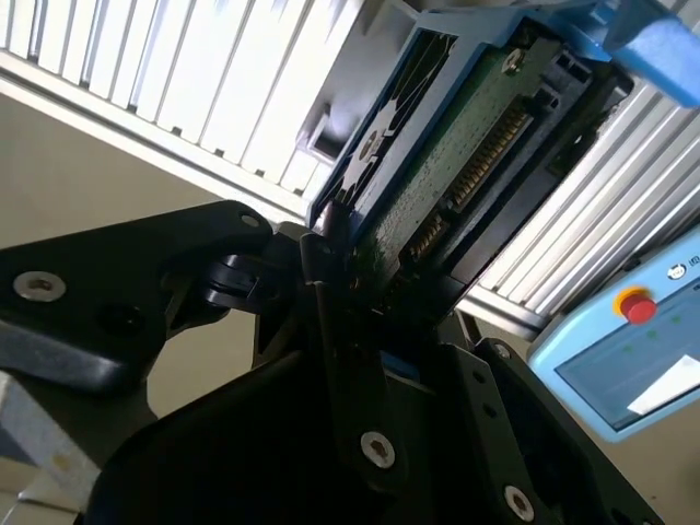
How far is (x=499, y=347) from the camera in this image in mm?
117

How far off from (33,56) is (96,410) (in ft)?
1.375

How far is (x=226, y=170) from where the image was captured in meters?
0.411

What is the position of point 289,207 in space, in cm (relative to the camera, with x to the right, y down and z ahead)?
(-5.8, -5.3, 43.2)

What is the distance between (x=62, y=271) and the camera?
0.072 m

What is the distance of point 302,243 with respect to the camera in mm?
122

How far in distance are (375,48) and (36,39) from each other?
278 mm

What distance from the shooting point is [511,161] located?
0.315 ft

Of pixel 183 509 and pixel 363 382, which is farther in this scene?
pixel 363 382

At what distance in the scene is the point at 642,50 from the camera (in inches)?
2.95

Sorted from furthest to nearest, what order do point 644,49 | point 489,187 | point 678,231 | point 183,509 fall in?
point 678,231
point 489,187
point 644,49
point 183,509

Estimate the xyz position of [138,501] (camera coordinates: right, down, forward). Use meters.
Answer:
(-0.026, 0.030, 0.053)

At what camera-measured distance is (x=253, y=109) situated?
384 mm

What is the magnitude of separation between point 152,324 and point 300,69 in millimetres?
339

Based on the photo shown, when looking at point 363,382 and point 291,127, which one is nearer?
point 363,382

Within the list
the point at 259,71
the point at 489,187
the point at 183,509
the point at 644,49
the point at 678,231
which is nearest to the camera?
the point at 183,509

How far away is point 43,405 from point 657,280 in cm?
50.6

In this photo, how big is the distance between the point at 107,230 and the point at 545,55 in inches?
3.77

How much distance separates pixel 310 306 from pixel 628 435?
24.12 inches

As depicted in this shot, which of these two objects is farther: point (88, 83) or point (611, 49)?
point (88, 83)

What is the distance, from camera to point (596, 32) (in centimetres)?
8.5

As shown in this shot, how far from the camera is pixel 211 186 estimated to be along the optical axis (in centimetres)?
42.0

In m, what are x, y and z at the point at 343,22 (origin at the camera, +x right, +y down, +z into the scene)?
(-0.003, -0.190, 0.344)
